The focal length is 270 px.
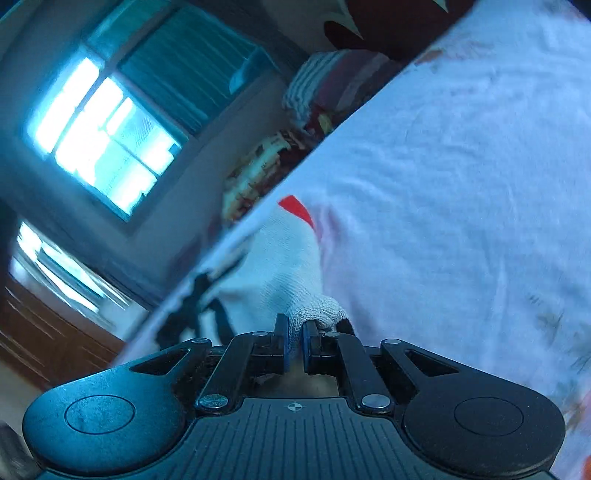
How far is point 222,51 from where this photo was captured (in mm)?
1398

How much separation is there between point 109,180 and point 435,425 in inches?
84.54

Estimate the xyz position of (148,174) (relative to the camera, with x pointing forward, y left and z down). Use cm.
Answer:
(166.5, 103.9, -57.2)

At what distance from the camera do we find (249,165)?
4.323 feet

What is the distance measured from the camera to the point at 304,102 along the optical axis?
1152 mm

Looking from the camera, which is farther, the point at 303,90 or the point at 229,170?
the point at 229,170

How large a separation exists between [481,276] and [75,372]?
2.519 m

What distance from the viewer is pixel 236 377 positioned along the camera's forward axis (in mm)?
66

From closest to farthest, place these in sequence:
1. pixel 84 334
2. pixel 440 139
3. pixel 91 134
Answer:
pixel 440 139 → pixel 91 134 → pixel 84 334

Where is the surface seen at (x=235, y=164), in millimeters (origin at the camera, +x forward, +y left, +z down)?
(1610, 378, -565)

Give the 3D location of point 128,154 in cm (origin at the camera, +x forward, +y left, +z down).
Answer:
(157.5, 117.9, -71.0)

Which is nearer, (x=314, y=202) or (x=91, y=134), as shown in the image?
(x=314, y=202)

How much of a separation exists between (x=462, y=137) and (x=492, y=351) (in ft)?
0.612

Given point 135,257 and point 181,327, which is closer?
point 181,327

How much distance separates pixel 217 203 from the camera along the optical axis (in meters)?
1.753

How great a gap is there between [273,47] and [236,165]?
31.75 inches

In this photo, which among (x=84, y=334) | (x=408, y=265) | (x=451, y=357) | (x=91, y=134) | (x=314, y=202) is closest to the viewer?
(x=451, y=357)

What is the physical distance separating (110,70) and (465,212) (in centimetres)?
209.8

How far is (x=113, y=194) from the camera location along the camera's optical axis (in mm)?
1637

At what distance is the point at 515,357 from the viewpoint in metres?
0.098

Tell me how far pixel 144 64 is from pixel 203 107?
0.558 meters

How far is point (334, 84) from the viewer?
3.314 feet

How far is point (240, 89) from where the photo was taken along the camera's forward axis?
4.967 feet
